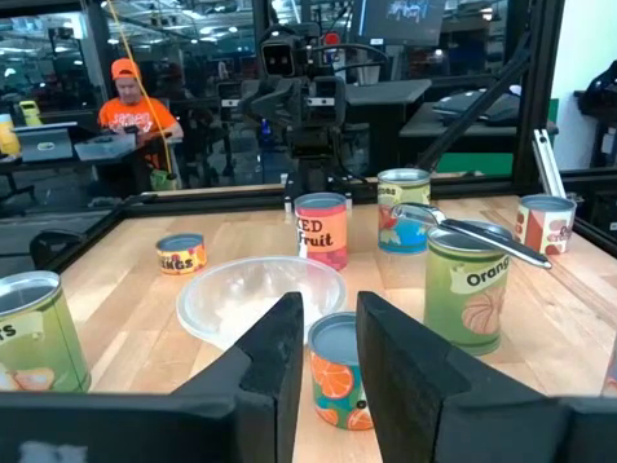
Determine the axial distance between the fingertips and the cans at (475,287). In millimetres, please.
203 mm
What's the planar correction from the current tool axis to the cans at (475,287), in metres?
right: 0.138 m and down: 0.098 m
